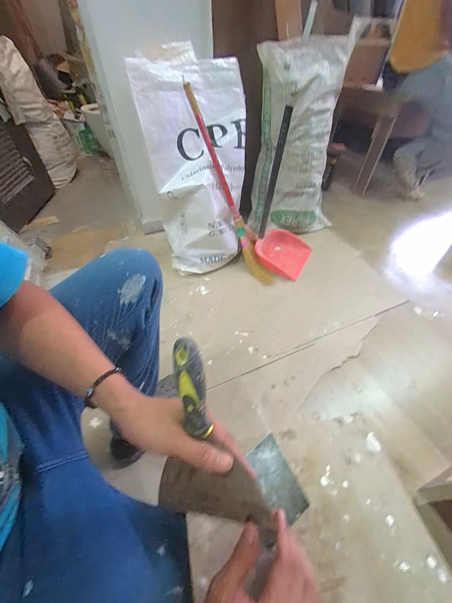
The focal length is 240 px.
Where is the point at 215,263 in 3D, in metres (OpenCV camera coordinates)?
(-0.047, -0.170, 1.102)

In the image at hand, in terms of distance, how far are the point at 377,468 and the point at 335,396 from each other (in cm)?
41.3

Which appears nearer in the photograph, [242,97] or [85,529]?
[85,529]

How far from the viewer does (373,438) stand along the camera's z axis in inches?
15.21

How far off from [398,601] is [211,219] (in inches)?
39.42

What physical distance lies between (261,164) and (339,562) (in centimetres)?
132.8

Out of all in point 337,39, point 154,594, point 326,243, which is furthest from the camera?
point 326,243

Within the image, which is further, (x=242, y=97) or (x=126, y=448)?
(x=242, y=97)

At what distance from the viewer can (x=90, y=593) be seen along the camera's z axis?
280 mm

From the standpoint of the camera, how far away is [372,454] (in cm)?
37.3

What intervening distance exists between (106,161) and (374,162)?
6.822 feet

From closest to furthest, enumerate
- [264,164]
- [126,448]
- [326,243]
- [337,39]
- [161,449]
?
1. [161,449]
2. [126,448]
3. [337,39]
4. [264,164]
5. [326,243]

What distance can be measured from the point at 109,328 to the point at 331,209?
1514 millimetres

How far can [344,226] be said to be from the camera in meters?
1.390

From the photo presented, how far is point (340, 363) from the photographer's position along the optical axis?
0.831 metres

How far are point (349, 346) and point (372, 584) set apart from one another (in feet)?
2.174

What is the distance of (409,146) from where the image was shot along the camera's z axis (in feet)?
4.827

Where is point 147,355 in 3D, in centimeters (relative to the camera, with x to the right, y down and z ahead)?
(-16.0, 11.0, 50.1)

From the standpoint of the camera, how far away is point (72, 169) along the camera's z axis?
1.710 metres

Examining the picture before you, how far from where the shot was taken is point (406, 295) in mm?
1044

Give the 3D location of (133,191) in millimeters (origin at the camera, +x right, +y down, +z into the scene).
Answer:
(-454, -542, 1200)

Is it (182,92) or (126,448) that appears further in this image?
(182,92)

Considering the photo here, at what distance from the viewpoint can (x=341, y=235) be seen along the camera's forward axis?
1349 millimetres
